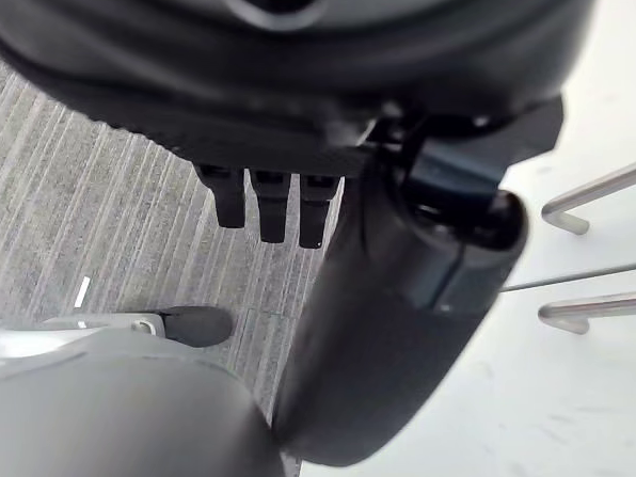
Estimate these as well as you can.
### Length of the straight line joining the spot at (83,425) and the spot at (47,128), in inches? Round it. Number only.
29

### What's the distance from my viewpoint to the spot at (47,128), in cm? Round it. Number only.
60

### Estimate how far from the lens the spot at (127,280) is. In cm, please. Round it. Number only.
58

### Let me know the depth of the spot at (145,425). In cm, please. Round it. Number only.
7

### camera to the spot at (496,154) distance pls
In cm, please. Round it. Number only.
5

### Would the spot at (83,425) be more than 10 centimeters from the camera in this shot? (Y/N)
N

